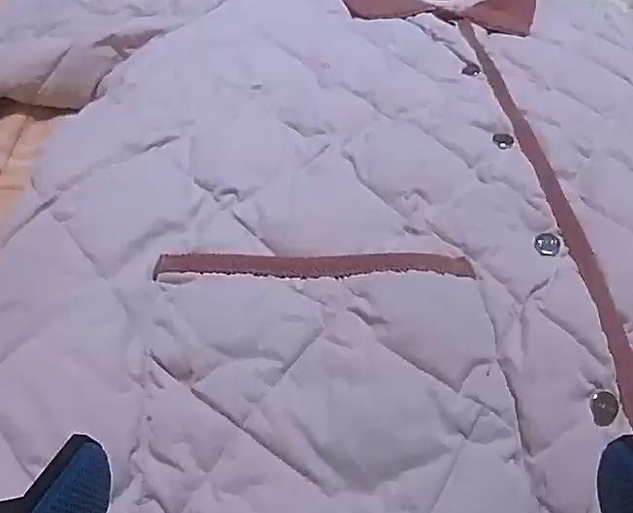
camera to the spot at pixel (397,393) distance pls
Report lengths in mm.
225
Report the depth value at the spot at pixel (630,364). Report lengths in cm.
24.8
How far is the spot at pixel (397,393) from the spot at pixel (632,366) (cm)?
11.8
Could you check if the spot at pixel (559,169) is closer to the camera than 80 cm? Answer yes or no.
Yes
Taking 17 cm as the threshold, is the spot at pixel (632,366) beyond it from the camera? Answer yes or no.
Yes
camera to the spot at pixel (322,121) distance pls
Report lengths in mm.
361
